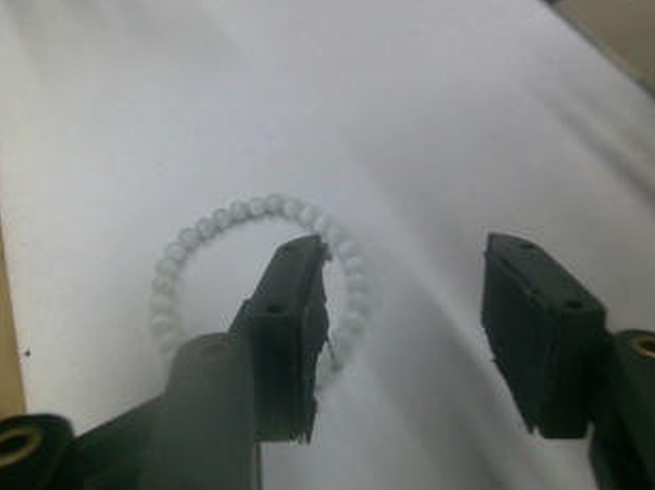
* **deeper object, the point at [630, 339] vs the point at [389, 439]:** the point at [389, 439]
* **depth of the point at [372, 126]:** 6.4 inches
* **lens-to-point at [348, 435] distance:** 4.5 inches
